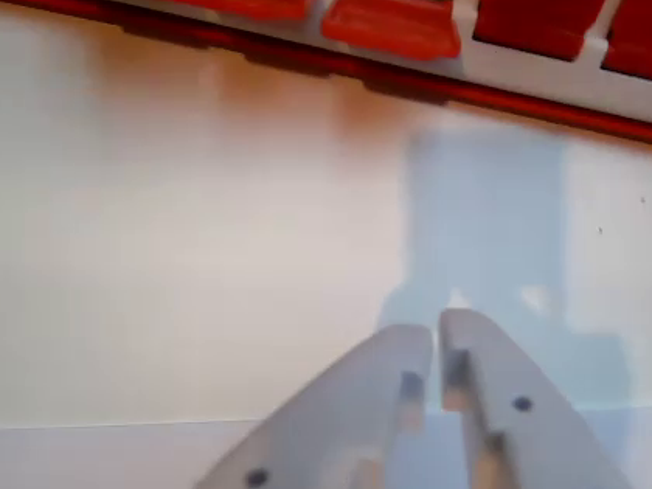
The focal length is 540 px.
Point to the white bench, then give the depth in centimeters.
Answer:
(109,225), 14.5 centimeters

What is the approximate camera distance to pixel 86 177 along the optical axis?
14.7 cm

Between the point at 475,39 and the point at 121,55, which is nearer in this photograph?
the point at 475,39

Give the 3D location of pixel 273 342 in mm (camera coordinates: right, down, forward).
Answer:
(-13, 26, 141)

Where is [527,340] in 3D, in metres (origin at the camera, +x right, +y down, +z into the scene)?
(0.054, 0.026, 0.139)

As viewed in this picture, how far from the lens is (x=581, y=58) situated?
0.415 ft

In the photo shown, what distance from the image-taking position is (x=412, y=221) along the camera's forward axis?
0.143 metres

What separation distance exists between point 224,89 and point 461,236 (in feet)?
0.244

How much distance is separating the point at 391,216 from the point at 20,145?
0.318 feet

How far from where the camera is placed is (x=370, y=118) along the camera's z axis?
0.481ft

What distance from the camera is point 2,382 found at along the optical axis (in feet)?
0.463

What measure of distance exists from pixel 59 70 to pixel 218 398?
0.095 m

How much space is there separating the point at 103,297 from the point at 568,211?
12.5 centimetres

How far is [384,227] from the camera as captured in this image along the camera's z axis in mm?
143

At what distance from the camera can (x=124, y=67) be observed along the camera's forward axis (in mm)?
150

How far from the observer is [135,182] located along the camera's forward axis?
0.480 feet
